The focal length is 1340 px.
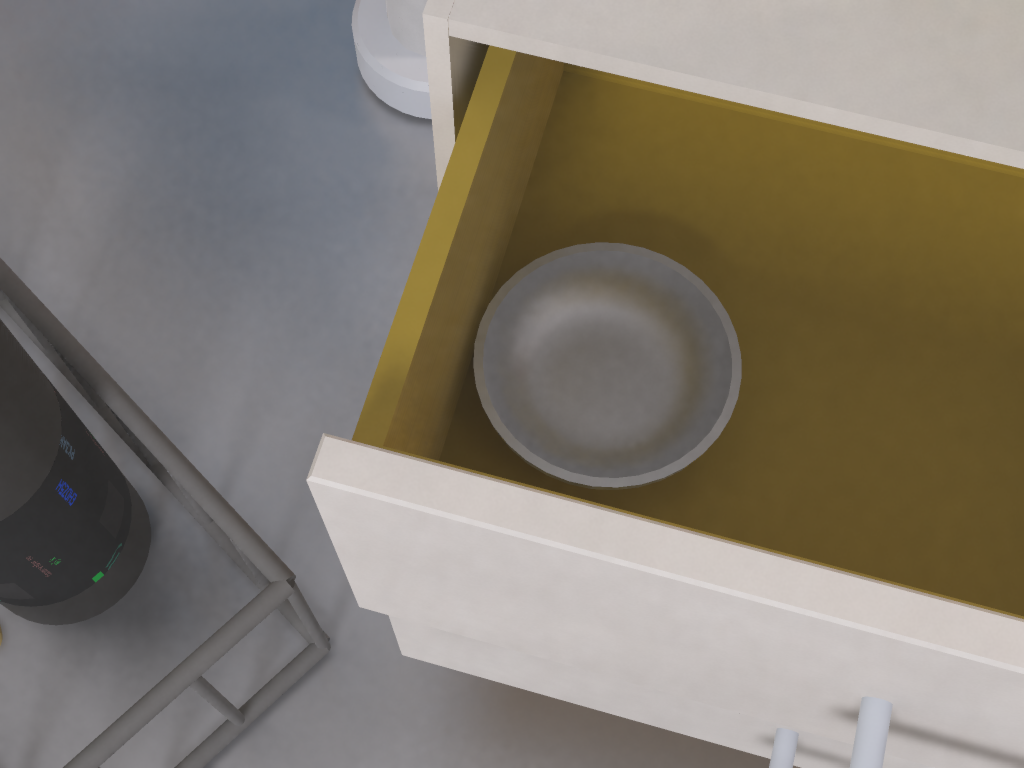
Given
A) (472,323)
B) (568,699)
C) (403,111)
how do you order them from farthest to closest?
(403,111) > (568,699) > (472,323)

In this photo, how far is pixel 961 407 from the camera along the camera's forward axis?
44.3 centimetres

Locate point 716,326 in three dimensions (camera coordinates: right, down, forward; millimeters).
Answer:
(66, -19, 433)

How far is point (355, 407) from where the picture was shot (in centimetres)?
73.7

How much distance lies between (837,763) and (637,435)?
162 mm

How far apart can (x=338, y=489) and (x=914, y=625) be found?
5.16 inches

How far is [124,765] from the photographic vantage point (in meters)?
0.66

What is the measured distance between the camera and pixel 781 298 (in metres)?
0.46

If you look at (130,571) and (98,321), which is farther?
(98,321)

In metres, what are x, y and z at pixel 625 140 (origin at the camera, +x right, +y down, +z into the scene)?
(0.041, -0.088, 0.483)

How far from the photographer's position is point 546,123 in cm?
48.5

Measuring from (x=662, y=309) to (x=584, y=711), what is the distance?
296 millimetres

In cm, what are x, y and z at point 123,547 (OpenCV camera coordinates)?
(-19.3, 8.1, 66.5)

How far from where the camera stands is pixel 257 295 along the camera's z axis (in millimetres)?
764

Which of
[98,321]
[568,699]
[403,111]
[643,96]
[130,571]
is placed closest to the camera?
[643,96]

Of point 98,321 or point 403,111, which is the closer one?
point 98,321

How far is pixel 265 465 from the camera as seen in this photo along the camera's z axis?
72.4 cm

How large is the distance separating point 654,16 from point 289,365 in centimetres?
44.1

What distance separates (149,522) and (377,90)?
0.29 meters

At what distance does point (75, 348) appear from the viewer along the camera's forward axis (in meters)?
0.61

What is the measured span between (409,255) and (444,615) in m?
0.41

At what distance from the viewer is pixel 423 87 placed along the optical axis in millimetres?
781

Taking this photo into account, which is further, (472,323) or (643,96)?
(643,96)
